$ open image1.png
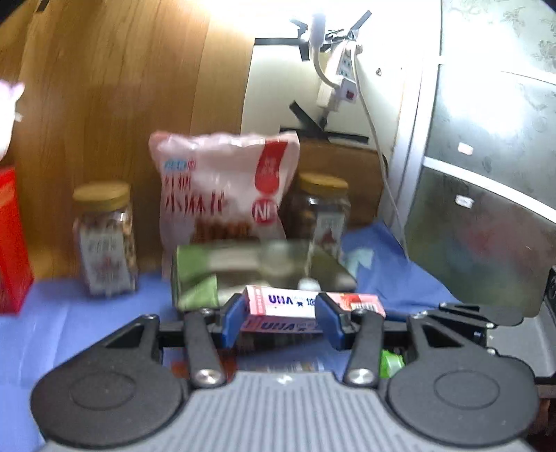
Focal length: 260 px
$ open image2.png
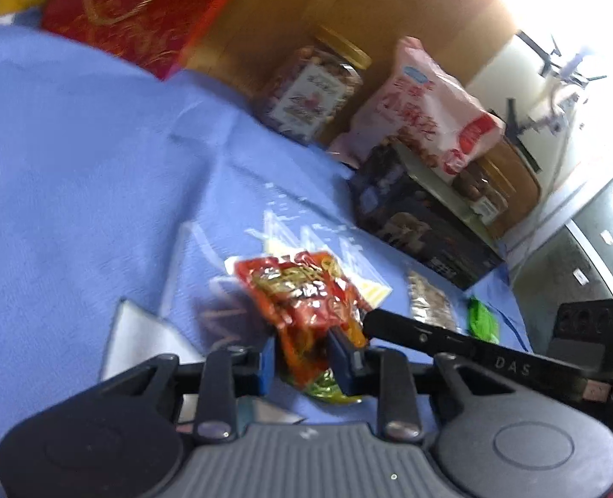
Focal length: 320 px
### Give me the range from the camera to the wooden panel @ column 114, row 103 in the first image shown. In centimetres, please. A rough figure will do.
Looks like 29 cm.

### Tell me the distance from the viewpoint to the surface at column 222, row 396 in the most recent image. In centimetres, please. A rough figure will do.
7 cm or so.

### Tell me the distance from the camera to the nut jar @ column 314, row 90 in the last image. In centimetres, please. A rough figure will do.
37 cm.

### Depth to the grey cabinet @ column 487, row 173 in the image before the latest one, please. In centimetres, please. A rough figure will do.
41 cm, roughly.

